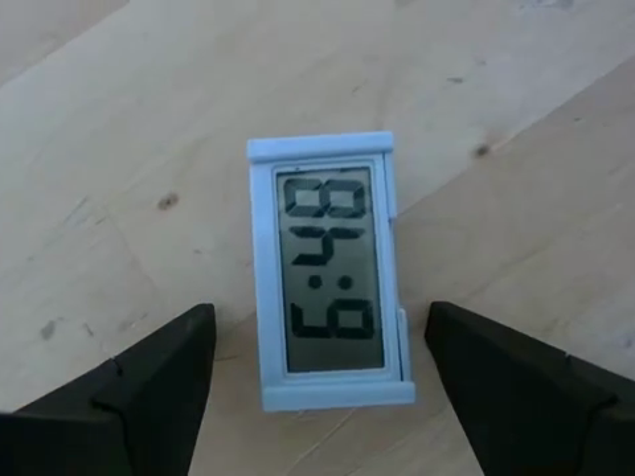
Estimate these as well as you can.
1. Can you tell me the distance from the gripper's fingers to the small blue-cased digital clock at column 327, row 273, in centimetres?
1.7
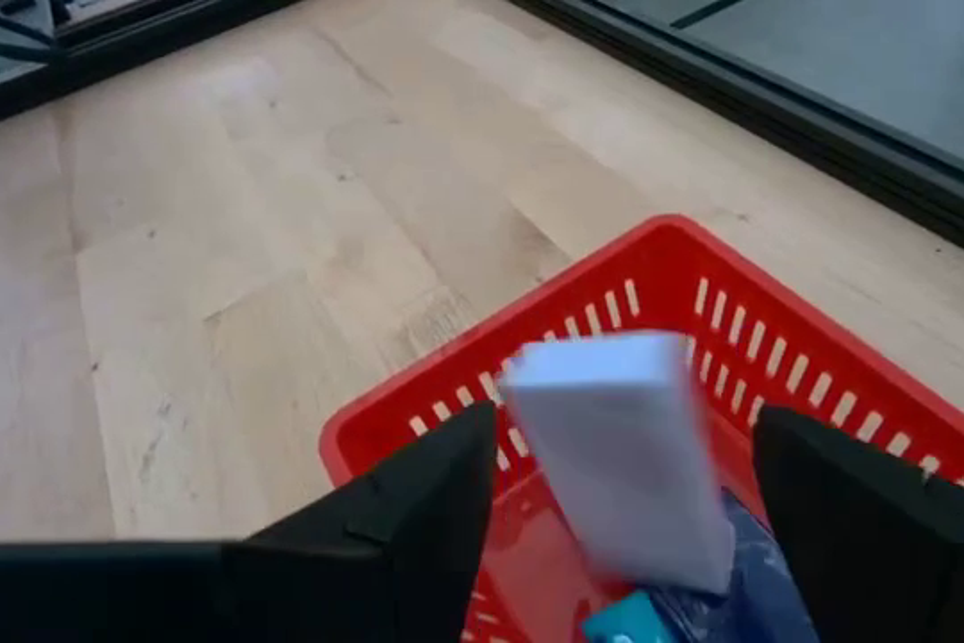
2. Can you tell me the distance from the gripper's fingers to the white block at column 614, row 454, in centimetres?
0.6
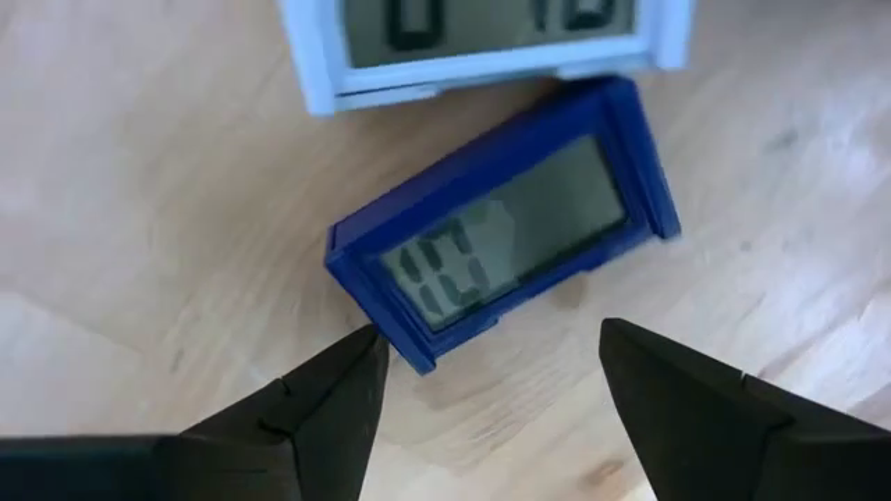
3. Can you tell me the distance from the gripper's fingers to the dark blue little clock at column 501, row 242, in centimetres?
3.1
